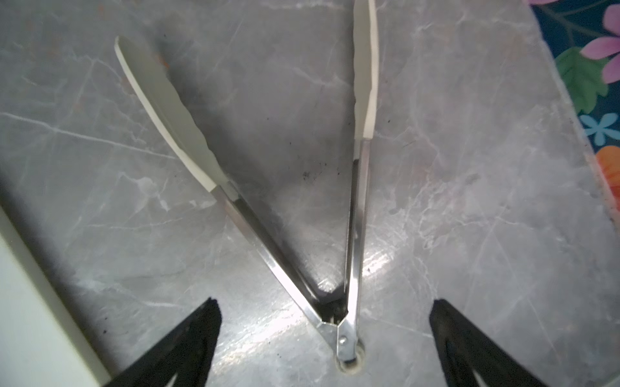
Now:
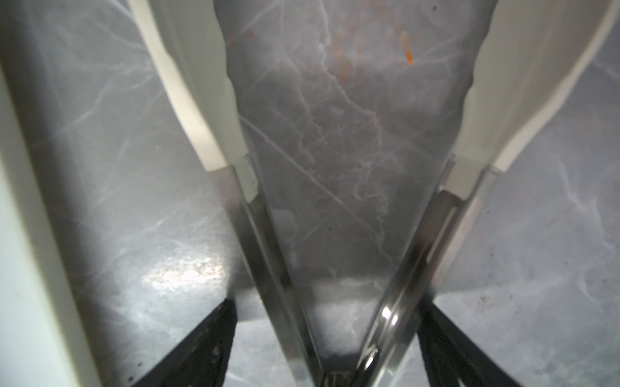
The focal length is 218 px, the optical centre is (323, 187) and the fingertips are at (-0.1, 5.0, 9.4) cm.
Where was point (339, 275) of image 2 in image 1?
[198, 203]
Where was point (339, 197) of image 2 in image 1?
[170, 154]
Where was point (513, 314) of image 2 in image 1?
[336, 175]
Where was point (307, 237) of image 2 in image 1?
[165, 188]
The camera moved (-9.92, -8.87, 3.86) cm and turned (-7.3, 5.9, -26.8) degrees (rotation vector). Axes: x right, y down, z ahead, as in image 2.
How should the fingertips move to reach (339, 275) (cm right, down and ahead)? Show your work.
In image 1: (198, 203)
Lens distortion: small
Corrected for the turn = (198, 203) rotated by (7.3, -5.9, 26.8) degrees = (178, 108)
Disparity in y = 108 - 275 = -167 px
Pixels from centre = 108 - 187 = -79 px
Depth = (focal length · move down - pixels from centre · move ahead) / disparity = (218 · (-8.87) - (-79) · 3.86) / (-167) = (-1933.66 - (-304.94)) / (-167) = -1628.72 / (-167) = 9.8 cm
Right of the camera ≈ 0.7 cm
Down from the camera ≈ 3.7 cm
Offset = (right, down, depth) - fingertips = (0.7, 3.7, 9.8) - (-0.1, 5.0, 9.4) = (0.8, -1.3, 0.4) cm
Between the fingers? maybe
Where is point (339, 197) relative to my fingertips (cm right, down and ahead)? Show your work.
In image 1: (170, 154)
Lens distortion: small
Corrected for the turn = (170, 154) rotated by (7.3, -5.9, 26.8) degrees = (169, 41)
Disparity in x = 169 - 339 = -170 px
Pixels from centre = 169 - 323 = -154 px
Depth = (focal length · move right - pixels from centre · move ahead) / disparity = (218 · (-9.92) - (-154) · 3.86) / (-170) = (-2162.56 - (-594.44)) / (-170) = -1568.12 / (-170) = 9.2 cm
Right of the camera = (x - centre x) · depth / focal length = (339 - 323) · 9.2 / 218 = 0.7 cm
Down from the camera = (y - centre y) · depth / focal length = (197 - 187) · 9.2 / 218 = 0.4 cm
Offset = (right, down, depth) - fingertips = (0.7, 0.4, 9.2) - (-0.1, 5.0, 9.4) = (0.8, -4.6, -0.2) cm
Between the fingers? no
